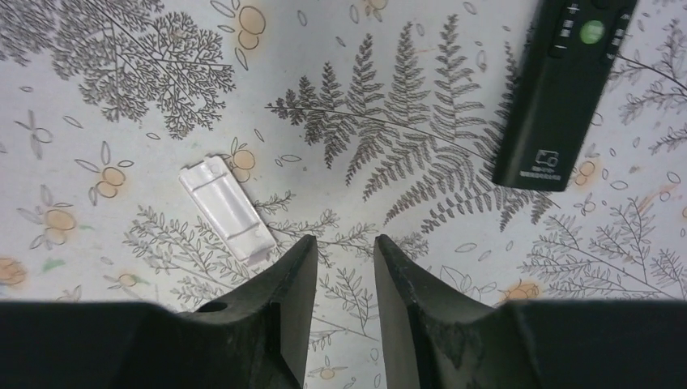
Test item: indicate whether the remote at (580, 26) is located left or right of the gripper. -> right
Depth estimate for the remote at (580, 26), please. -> 14cm
